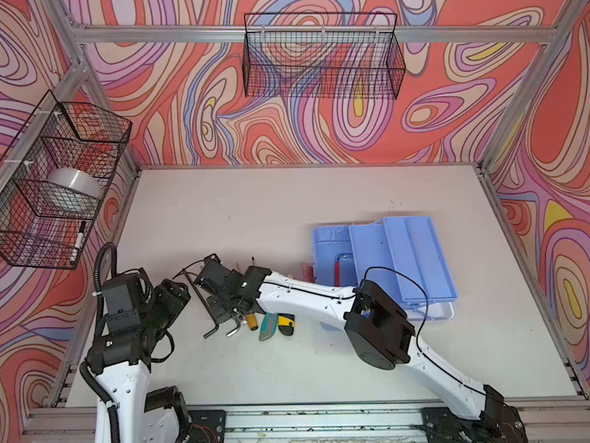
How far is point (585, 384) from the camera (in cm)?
85.1
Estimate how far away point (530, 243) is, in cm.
104.7
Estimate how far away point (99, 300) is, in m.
0.595
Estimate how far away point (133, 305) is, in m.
0.607
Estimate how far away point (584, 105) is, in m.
0.851
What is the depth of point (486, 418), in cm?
62.9
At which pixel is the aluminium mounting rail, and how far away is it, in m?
(47, 430), 0.759 m
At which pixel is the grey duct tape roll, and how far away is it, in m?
(79, 180), 0.753 m
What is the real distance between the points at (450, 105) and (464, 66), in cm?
12.6
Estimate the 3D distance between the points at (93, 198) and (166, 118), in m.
0.475
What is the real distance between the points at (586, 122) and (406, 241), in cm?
48.3
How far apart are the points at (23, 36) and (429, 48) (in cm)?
96.1
